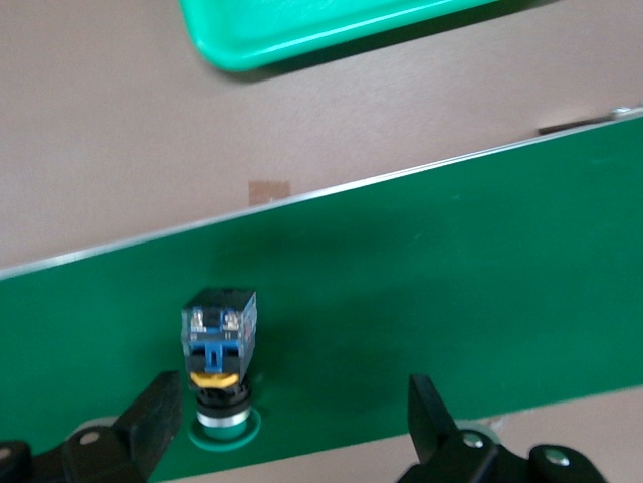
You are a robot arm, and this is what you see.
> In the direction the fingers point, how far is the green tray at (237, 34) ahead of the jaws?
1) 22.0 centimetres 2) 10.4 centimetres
2
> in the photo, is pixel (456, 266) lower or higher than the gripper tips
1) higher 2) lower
1
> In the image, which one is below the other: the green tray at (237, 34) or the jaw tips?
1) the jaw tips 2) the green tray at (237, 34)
1
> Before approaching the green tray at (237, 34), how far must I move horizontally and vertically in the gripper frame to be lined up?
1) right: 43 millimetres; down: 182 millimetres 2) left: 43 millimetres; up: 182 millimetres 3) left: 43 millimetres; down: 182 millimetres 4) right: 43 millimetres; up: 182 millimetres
2
